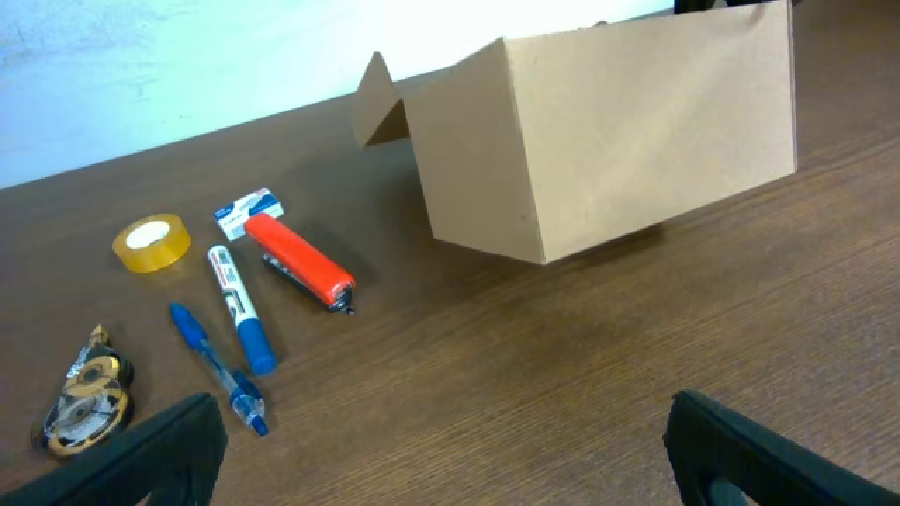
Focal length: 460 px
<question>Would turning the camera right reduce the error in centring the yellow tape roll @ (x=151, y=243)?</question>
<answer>no</answer>
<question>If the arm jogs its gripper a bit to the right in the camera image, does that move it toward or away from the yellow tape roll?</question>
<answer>away from</answer>
